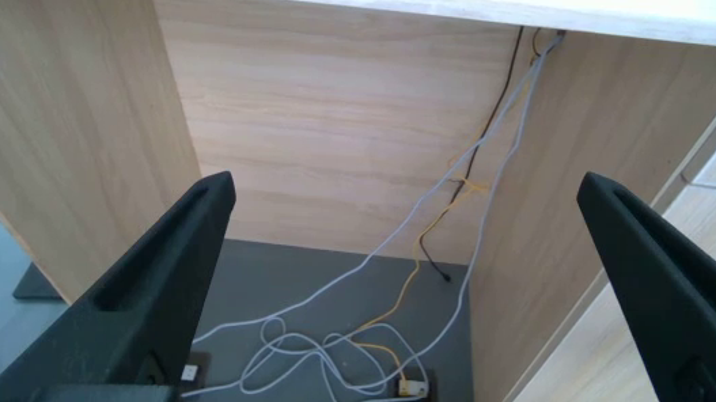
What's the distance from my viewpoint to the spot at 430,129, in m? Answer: 1.018 meters
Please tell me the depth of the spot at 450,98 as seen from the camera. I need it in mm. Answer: 953 millimeters
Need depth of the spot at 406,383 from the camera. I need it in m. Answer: 1.106 meters
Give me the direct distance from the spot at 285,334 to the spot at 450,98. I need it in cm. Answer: 72.4 centimeters
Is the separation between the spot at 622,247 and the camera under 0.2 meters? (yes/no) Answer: yes
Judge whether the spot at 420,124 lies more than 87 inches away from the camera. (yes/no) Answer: no
